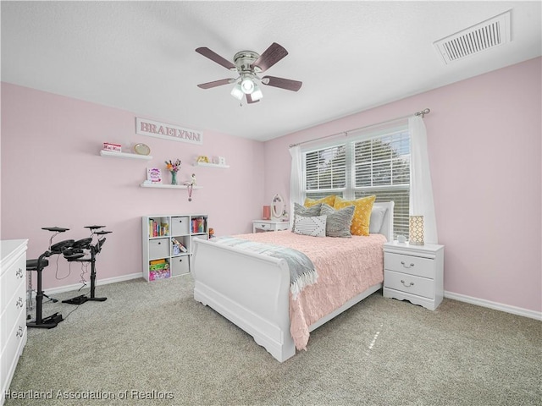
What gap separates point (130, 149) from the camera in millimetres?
3578

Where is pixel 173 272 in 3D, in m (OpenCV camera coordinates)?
(-1.48, 1.06, 3.66)

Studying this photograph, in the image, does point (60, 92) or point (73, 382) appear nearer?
point (73, 382)

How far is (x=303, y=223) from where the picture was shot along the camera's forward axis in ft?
10.5

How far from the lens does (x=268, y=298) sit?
1779 millimetres

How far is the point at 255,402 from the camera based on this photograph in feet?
4.43

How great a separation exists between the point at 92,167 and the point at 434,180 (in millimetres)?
4408

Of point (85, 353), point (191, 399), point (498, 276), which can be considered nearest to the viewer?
point (191, 399)

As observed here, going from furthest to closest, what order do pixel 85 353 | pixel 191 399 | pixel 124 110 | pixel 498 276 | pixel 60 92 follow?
pixel 124 110 > pixel 60 92 > pixel 498 276 > pixel 85 353 > pixel 191 399

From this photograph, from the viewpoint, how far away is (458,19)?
1.80 m

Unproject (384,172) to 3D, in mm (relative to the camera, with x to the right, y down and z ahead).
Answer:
(1606, -439, 3422)

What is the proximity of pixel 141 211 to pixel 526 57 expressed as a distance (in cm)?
487

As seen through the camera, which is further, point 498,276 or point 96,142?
point 96,142

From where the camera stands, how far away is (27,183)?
2.84 meters

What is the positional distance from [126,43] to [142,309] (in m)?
2.52

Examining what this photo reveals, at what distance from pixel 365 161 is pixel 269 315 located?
2.75m

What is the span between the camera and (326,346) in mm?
1857

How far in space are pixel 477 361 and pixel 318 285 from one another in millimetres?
1173

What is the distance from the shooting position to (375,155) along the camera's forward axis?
3.51 meters

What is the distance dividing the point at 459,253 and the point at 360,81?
225cm

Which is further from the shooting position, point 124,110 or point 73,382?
point 124,110

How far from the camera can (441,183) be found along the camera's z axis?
2844 millimetres

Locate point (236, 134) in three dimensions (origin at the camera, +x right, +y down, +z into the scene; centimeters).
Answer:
(-67, -135, 473)
